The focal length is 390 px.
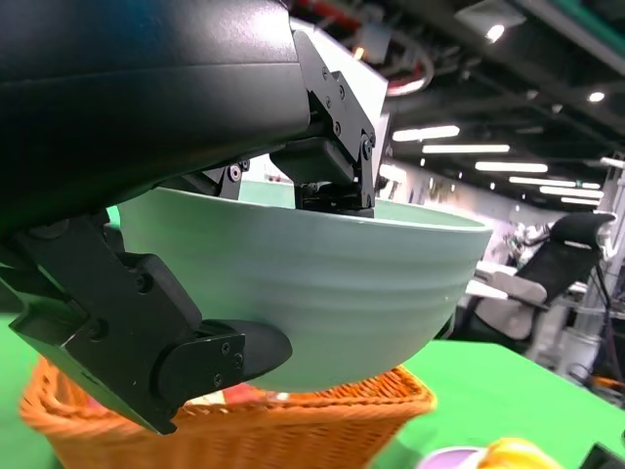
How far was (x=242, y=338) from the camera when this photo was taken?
0.087m

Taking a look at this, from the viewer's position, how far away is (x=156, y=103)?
5.2 cm

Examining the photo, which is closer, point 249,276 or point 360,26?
point 249,276

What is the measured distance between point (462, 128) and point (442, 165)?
1.672ft

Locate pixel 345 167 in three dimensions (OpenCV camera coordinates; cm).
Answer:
(0.8, -2.0, 11.2)

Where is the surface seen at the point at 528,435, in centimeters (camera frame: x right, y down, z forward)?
(25.6, 24.3, 46.1)

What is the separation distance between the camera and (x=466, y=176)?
4.898 m

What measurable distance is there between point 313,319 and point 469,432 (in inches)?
16.83

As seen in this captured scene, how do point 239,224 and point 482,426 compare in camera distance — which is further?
point 482,426

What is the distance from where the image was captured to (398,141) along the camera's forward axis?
500.3 cm

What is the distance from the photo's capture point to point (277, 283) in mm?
97

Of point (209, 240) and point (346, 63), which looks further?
point (346, 63)

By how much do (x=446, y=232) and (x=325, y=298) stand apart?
1.43 inches

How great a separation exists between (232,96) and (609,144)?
16.967 ft

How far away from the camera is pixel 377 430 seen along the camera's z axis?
0.289 metres

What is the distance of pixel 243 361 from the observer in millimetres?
88

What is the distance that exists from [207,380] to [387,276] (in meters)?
0.050

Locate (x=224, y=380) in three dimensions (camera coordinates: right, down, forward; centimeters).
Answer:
(-2.1, 3.2, 8.4)

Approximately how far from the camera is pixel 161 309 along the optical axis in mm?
71

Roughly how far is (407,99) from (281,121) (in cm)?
504.0

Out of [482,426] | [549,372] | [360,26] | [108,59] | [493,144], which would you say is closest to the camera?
[108,59]

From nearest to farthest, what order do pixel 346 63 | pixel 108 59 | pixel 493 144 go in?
pixel 108 59
pixel 346 63
pixel 493 144

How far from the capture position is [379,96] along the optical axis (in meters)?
2.400
